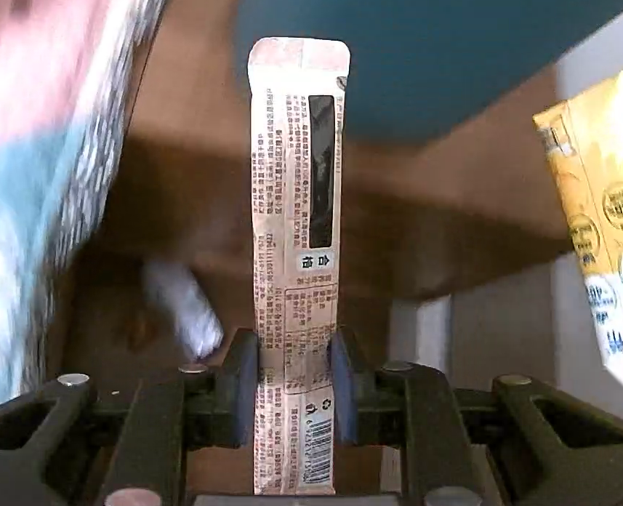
Say whether the surface at (210,381) is located less than 20 cm from the camera that shot this. Answer in JSON. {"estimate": true}
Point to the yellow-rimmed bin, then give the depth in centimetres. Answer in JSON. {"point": null, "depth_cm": null}
Depth estimate for the surface at (186,62), please. Answer in centimetres. Answer in JSON. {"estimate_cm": 39.4}
Which one is more in the foreground, the small white-and-purple crumpled packet or the surface at (336,15)? Answer in JSON. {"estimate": "surface at (336,15)"}
